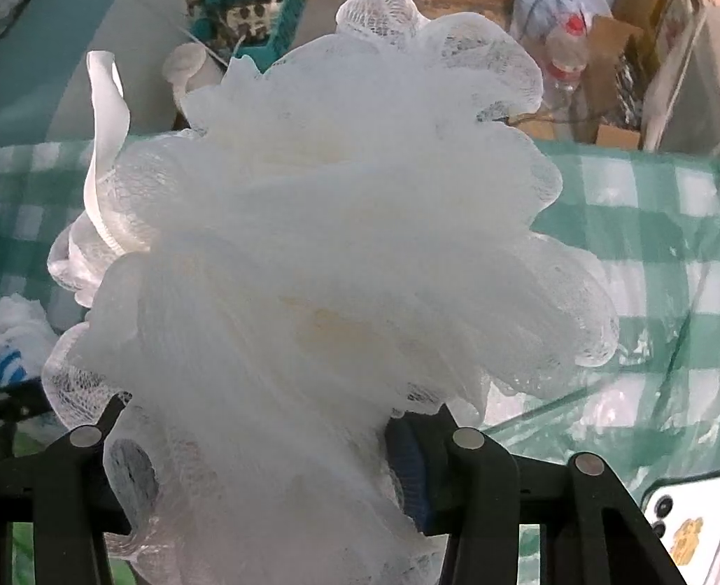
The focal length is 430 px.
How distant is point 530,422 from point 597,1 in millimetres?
994

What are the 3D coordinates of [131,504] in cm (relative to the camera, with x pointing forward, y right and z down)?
(6.6, -4.0, 4.1)

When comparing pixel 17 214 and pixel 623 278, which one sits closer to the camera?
pixel 623 278

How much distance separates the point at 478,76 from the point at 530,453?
17.4cm

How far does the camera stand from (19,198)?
272 millimetres

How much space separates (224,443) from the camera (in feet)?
0.261

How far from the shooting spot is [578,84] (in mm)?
815

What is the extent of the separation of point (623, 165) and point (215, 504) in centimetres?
25.7

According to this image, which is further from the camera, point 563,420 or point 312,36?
point 312,36

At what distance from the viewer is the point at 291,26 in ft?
3.479

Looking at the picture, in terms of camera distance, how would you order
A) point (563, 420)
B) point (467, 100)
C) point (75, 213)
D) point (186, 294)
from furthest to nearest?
1. point (75, 213)
2. point (563, 420)
3. point (467, 100)
4. point (186, 294)

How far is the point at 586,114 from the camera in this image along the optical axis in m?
0.835

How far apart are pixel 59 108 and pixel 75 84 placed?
7.0cm

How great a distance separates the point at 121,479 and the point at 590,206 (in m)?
0.242

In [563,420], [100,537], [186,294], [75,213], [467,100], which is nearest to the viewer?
[100,537]

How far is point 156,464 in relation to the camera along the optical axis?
0.076m

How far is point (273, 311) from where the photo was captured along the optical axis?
3.59 inches

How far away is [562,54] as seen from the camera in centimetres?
75.2

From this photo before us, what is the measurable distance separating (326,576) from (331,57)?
135mm

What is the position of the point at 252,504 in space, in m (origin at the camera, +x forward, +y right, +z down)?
(0.081, -0.020, 0.045)

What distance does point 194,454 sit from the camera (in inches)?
3.12

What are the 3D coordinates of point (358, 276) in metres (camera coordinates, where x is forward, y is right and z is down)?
(0.095, 0.000, -0.004)

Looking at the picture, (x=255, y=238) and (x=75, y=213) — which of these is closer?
(x=255, y=238)
